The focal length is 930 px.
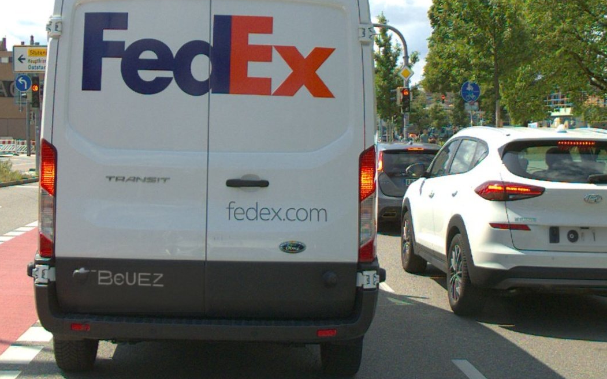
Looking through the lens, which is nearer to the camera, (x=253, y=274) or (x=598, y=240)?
(x=253, y=274)

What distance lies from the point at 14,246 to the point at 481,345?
7.54 meters

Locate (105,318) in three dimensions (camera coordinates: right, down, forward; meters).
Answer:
(-1.07, 0.66, 4.99)

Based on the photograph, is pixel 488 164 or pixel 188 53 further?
pixel 488 164

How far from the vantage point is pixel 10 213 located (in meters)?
17.6

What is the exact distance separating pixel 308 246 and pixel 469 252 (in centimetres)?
346

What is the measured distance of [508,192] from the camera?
25.9ft

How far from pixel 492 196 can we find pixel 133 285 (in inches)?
153

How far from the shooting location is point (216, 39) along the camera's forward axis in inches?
204

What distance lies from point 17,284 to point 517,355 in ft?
16.3

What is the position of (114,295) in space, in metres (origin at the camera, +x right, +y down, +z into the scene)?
(-1.05, 0.56, 5.16)

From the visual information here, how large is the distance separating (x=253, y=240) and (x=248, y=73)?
879mm

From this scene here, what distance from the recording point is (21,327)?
744cm

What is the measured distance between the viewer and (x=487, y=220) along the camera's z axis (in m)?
7.96

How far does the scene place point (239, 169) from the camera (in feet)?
16.8

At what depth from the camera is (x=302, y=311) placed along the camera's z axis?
5.14 metres

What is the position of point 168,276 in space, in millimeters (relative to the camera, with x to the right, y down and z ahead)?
(-738, 456, 5098)

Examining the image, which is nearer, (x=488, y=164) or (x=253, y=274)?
(x=253, y=274)

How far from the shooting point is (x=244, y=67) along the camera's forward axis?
518 centimetres

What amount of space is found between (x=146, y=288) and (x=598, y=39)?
30411mm

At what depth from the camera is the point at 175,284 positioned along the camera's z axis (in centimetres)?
512

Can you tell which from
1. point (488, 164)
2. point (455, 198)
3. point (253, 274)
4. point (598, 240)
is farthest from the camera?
point (455, 198)

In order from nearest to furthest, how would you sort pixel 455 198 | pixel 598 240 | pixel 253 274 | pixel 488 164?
1. pixel 253 274
2. pixel 598 240
3. pixel 488 164
4. pixel 455 198
